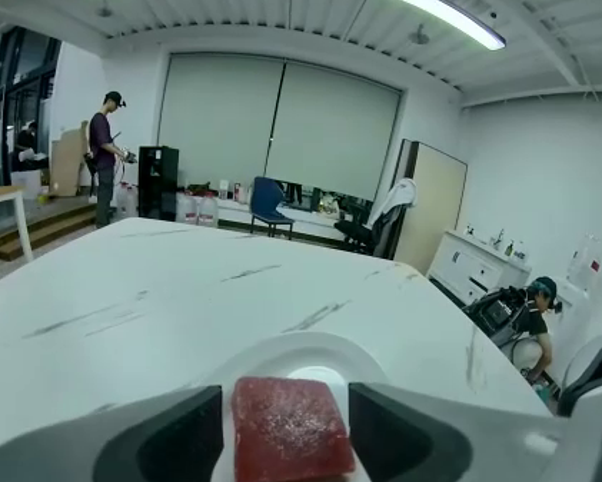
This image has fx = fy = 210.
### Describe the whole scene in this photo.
A gripper holds a dark red block over a white table with grey marbled streaks, with a round white plate beneath it. Behind the table is a white room with large pale blinds, a blue chair and a white cabinet. People wearing dark caps are standing or bending down around the room.

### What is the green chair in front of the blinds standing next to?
The chair is blue, not green; it's by a low white ledge.

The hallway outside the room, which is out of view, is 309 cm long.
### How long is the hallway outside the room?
The hallway is 309 cm long.

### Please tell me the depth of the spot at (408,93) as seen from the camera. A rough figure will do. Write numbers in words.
two hundred eighty-five centimetres

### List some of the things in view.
Red block, plate, table, chairs, blinds, cabinet, people

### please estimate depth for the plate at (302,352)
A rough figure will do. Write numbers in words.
seventeen centimetres

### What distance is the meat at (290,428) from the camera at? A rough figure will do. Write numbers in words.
seven centimetres

